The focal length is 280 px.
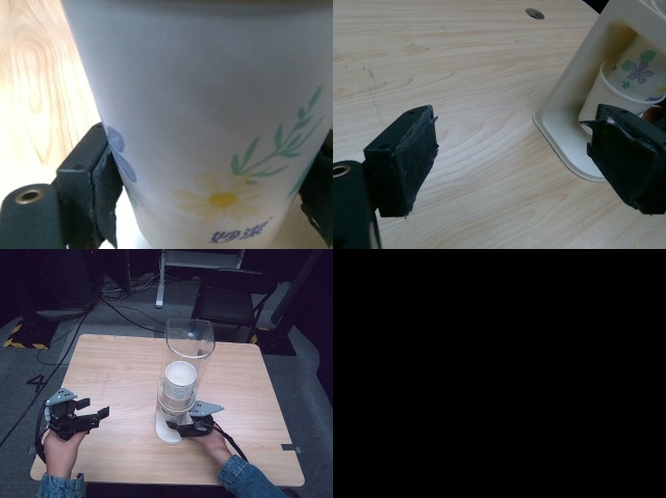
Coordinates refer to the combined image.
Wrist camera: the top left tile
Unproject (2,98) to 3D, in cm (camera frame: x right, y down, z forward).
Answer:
(-12.3, -2.0, 21.9)

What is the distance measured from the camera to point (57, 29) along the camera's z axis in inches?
11.91

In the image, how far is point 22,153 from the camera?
0.18 m

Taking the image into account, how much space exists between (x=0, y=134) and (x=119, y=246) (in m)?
0.12

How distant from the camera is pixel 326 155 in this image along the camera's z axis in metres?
0.08

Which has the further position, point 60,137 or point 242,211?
point 60,137

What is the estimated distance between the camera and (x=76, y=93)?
0.725 feet

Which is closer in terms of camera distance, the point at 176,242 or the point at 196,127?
the point at 196,127

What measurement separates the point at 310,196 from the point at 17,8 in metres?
0.38

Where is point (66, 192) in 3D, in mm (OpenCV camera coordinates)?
(-24, 16, 69)

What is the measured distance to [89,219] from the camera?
71mm

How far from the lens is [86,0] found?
0.133 ft

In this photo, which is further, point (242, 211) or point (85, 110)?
point (85, 110)

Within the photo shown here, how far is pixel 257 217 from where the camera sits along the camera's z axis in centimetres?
6.7

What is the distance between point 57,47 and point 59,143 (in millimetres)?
131

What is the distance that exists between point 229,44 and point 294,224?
4.47 inches

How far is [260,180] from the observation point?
0.189 ft
